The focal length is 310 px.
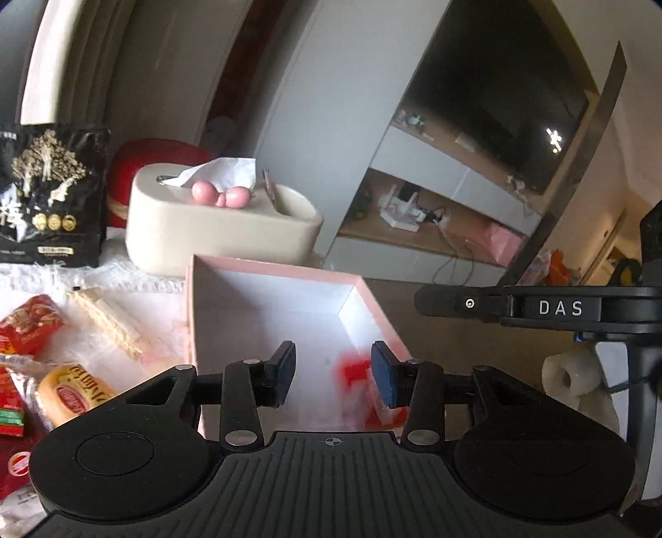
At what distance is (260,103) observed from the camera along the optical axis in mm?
931

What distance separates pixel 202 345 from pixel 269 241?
0.436 ft

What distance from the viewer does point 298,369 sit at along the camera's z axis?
0.294 metres

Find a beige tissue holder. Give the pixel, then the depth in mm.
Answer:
[215,228], 296 mm

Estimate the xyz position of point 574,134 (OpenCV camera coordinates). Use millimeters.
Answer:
(1809, -1032, 1593)

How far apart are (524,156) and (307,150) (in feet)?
4.822

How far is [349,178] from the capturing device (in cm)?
115.3

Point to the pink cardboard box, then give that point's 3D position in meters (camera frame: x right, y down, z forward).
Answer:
[232, 290], at (-0.102, 0.018, 0.305)

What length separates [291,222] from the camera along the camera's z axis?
1.101 ft

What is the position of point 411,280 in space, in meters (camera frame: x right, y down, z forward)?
(0.458, 0.041, 1.735)

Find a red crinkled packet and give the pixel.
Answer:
[31,327]

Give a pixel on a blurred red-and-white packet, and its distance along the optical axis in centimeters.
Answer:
[358, 373], 31.6 centimeters

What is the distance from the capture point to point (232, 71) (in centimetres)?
93.2

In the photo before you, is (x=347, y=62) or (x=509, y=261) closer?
(x=347, y=62)

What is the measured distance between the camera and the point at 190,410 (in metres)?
0.073

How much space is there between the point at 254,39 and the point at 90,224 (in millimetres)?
1052

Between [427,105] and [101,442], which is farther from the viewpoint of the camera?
[427,105]

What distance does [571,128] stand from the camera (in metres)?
1.558

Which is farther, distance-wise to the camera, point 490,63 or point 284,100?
point 490,63

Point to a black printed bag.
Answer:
(48, 195)

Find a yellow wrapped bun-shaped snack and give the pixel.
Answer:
(73, 393)

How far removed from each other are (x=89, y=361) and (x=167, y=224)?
0.152 m

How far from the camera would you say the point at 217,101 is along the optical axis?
968 mm
